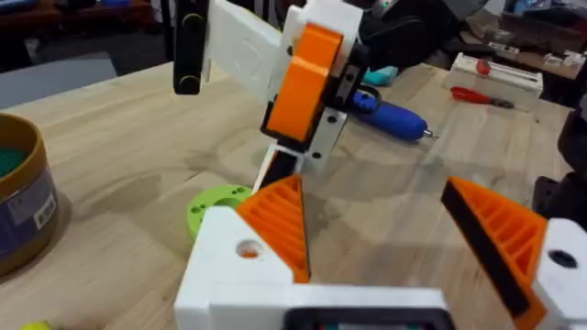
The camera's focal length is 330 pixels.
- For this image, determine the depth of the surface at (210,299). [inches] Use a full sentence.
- The estimated depth of the surface at (210,299) from the camera is 3.4 in.
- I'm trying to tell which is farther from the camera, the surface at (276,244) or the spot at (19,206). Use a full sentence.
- Comparing the surface at (276,244) with the spot at (19,206), the object at greater depth is the spot at (19,206).
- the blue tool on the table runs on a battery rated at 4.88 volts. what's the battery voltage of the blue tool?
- its battery is rated at 4.88 volts.
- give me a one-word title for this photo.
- workbench
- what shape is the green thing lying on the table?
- it's round, like a flat disc.
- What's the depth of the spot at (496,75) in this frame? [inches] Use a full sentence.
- Seen from the camera, the spot at (496,75) lies at a depth of 26.7 in.
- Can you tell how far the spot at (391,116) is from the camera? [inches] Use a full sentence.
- Looking through the camera, the spot at (391,116) is about 21.0 in away.
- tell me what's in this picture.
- a robot arm with orange and white parts is over a wooden table, with a green round piece, a blue tool, a tub and some other bits lying around.
